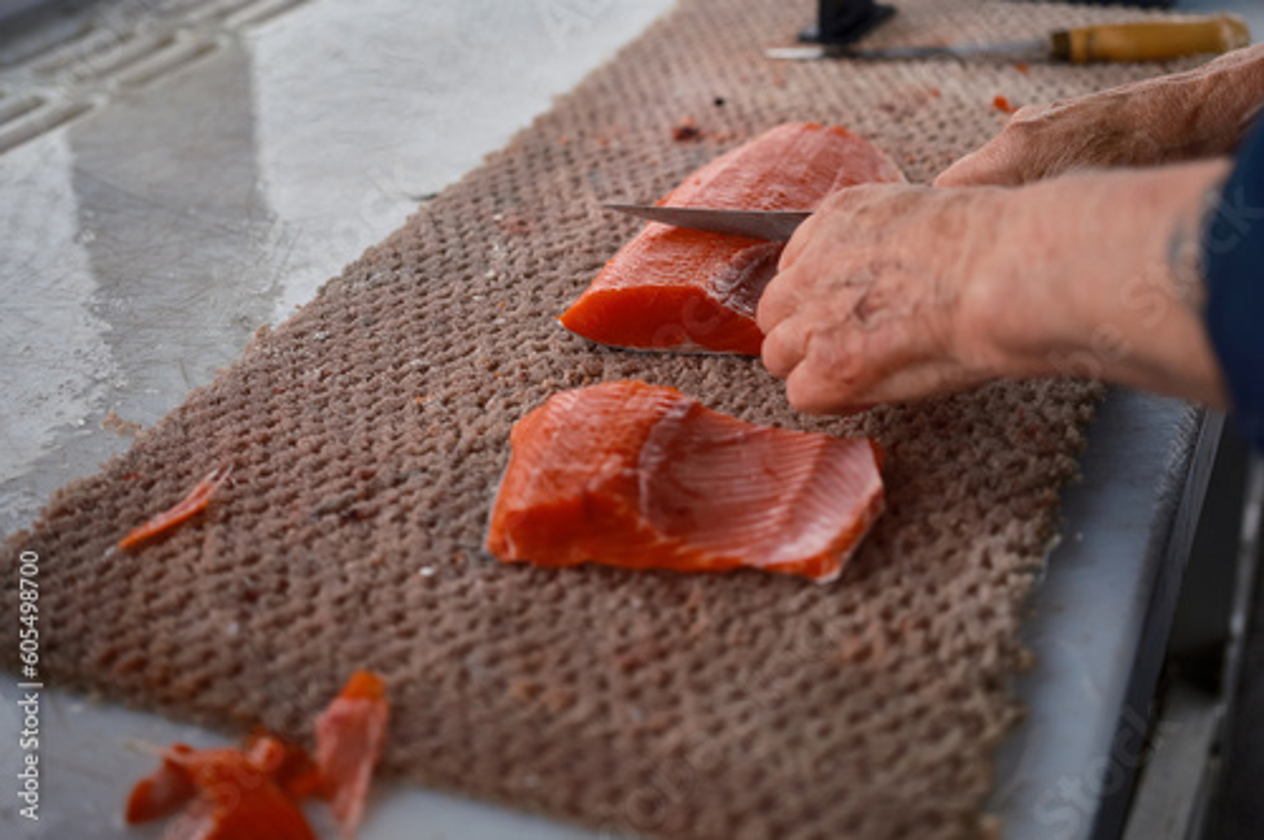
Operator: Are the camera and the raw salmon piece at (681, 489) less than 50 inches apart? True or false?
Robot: true
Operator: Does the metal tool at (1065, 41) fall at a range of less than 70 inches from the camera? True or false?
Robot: true
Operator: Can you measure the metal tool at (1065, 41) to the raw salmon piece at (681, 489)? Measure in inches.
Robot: 19.3
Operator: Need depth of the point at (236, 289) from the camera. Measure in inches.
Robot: 33.4
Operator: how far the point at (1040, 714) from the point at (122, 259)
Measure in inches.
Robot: 20.4
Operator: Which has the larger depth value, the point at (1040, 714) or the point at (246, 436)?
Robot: point at (246, 436)
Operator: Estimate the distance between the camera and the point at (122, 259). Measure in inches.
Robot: 34.7
